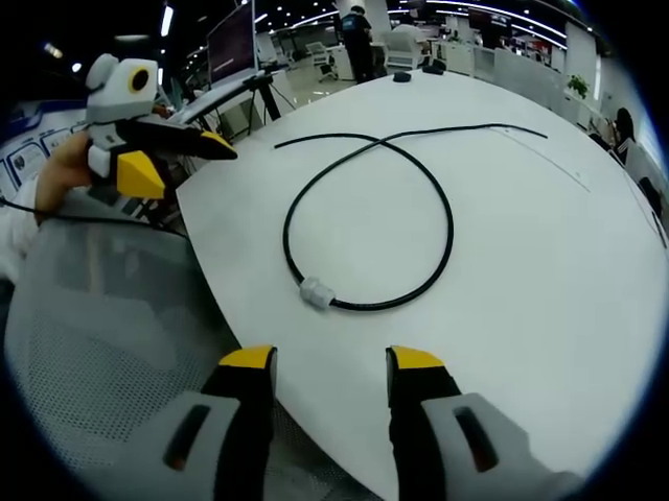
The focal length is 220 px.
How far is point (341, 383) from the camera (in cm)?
15.7
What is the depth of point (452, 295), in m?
0.178
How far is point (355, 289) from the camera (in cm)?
20.3
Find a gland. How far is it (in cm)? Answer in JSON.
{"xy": [316, 291], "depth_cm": 19.1}
